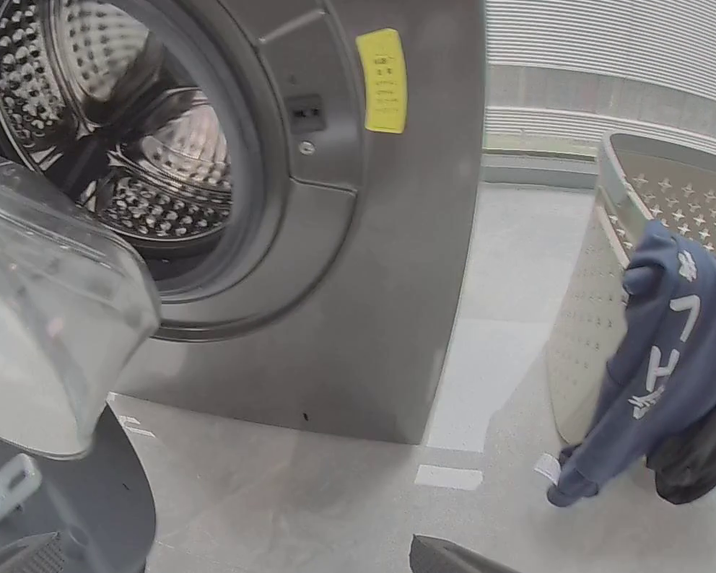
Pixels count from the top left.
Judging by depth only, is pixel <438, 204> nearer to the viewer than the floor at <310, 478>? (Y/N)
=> Y
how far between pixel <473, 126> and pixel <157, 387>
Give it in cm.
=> around 55.2 cm
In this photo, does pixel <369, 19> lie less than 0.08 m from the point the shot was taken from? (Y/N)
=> N
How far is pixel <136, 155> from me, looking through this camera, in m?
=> around 0.559 m
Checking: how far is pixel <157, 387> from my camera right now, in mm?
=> around 525 mm
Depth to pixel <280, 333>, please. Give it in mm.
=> around 368 mm
